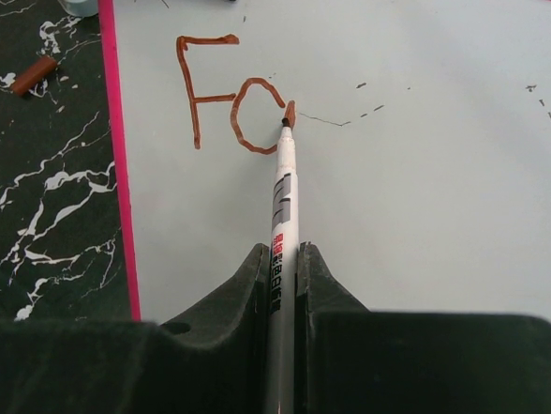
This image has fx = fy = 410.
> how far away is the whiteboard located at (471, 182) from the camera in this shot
20.4 cm.
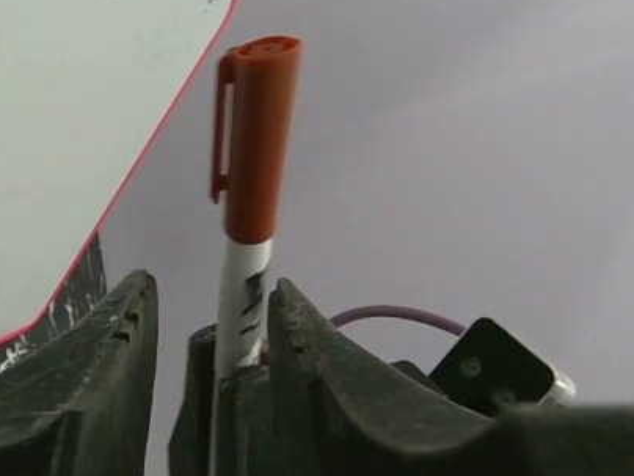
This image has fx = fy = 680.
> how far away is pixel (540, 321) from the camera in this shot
75.1 cm.
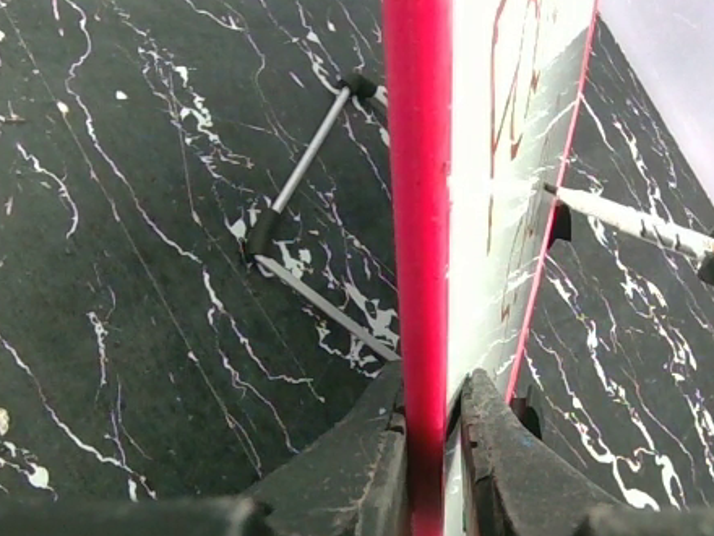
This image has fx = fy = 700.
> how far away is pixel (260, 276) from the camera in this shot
31.3 cm.
